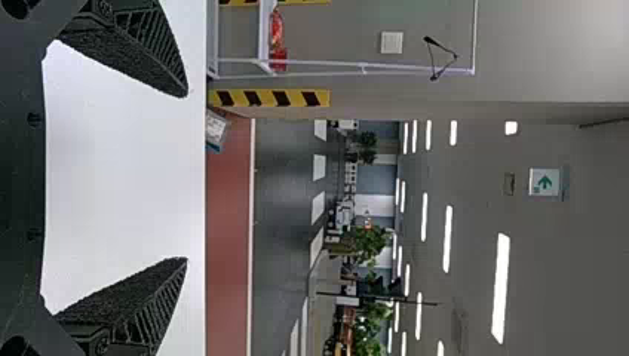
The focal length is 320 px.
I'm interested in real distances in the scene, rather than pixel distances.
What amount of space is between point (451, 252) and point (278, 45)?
525.5 cm

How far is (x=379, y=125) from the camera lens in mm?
10987

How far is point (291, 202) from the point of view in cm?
472.6

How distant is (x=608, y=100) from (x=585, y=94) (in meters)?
0.119

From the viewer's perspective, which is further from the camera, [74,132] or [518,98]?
[518,98]

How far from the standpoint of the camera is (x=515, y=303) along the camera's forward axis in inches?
131.23

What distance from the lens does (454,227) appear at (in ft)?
18.595

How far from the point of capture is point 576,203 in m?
2.481

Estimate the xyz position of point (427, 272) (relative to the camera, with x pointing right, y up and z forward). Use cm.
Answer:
(267.3, -225.8, 755.7)

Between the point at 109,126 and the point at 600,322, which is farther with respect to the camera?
the point at 600,322

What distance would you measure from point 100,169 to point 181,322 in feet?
0.777

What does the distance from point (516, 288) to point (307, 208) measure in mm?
3534

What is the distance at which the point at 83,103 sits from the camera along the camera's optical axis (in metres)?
0.257

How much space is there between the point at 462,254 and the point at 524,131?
101.35 inches

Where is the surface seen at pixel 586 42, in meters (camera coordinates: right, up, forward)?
(1.477, 0.730, 1.728)

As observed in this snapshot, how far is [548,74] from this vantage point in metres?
1.760

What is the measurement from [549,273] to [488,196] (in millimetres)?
1578

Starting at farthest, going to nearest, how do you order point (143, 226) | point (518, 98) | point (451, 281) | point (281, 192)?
point (451, 281)
point (281, 192)
point (518, 98)
point (143, 226)

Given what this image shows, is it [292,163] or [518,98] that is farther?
[292,163]

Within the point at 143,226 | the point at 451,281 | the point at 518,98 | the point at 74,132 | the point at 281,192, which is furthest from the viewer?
the point at 451,281

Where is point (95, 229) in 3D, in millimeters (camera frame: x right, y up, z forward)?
(-188, -45, 273)

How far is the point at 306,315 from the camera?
240.07 inches

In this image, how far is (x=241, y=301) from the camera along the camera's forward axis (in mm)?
2927
